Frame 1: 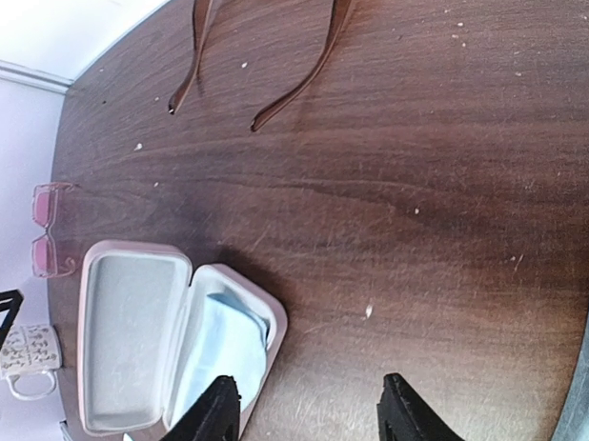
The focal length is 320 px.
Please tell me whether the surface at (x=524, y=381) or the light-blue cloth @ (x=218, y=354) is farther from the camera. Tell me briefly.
The light-blue cloth @ (x=218, y=354).
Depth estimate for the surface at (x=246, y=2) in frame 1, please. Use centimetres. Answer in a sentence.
The camera is 21.6 cm from the surface at (x=246, y=2) in frame 1.
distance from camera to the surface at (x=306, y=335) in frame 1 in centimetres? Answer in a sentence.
I'd estimate 17.0 cm.
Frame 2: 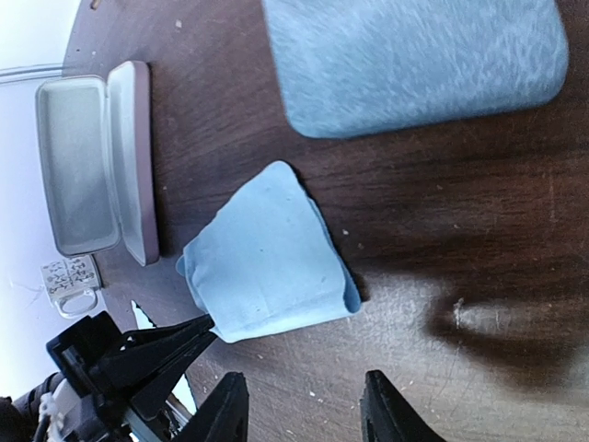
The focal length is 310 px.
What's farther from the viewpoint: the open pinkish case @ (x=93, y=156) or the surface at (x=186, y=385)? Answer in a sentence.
The surface at (x=186, y=385) is further away.
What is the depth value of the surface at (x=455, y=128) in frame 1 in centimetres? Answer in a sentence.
The camera is 13.3 cm from the surface at (x=455, y=128) in frame 1.
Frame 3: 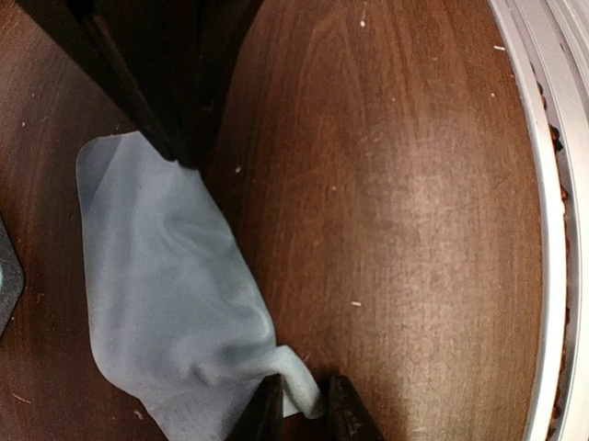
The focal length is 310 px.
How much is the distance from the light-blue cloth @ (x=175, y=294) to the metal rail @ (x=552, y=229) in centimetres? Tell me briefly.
Best guess: 14.6 cm.
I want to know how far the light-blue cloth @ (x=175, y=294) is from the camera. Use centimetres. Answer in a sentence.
I'd estimate 10.2 cm.
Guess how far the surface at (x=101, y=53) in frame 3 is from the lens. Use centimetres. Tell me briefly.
Approximately 4.6 cm.
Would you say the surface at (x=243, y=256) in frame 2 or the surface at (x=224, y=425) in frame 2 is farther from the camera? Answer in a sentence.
I think the surface at (x=243, y=256) in frame 2.
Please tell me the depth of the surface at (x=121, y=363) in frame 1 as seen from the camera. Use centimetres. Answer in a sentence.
The depth is 18.3 cm.
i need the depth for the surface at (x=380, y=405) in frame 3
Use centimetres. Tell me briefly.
Close to 9.2 cm.
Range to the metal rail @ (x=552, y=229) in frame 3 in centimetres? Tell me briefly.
Estimated at 9.6 cm.
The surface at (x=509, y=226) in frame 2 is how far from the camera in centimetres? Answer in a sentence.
It's 7.4 cm away.
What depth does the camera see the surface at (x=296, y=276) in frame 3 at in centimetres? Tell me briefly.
10.3 cm, roughly.
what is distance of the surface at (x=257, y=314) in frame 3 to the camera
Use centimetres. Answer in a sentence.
That's 9.8 cm.
